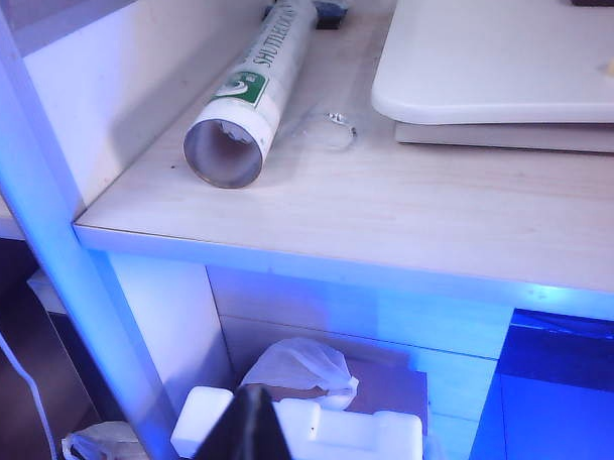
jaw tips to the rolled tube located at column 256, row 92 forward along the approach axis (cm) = 35
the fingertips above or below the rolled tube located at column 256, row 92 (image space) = below
